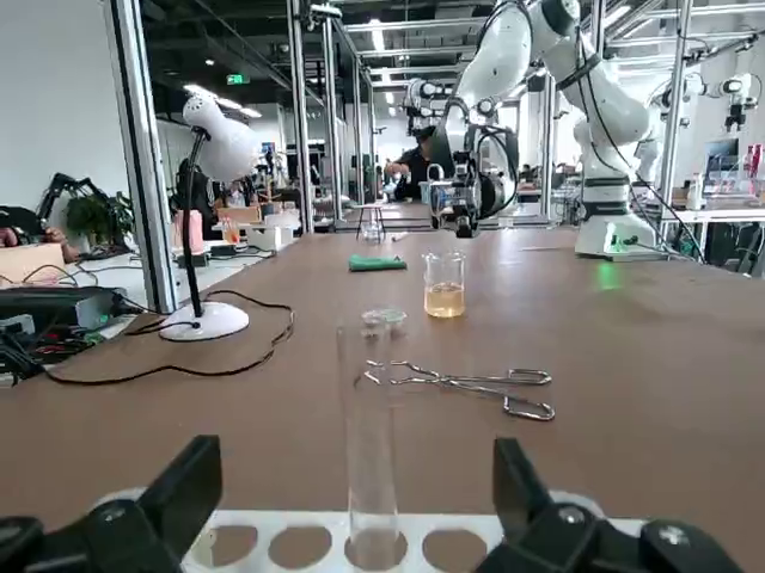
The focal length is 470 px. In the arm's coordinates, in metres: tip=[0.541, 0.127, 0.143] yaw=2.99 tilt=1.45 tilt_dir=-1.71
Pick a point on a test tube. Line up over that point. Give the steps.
Test tube: at (371, 443)
Going straight down, the gripper lands at: (368, 549)
Gap right in the picture ≈ -0.015 m
Gap up in the picture ≈ 0.217 m
Picture right, in the arm's axes = (cos(yaw), sin(yaw)) = (cos(2.99), sin(2.99)) = (-0.989, 0.151)
Picture up, in the arm's axes = (-sin(yaw), cos(yaw)) = (-0.151, -0.989)
Move = gap right × picture right + gap up × picture up = -0.015 × (-0.989, 0.151) + 0.217 × (-0.151, -0.989) = (-0.018, -0.217) m
Goal = tip + move = (0.541, 0.127) + (-0.018, -0.217) = (0.523, -0.090) m
Distance to move = √((-0.018)² + (-0.217)²) = 0.218 m
Lined up before the move (within 0.02 m)? 0.218 ≥ 0.02, so no
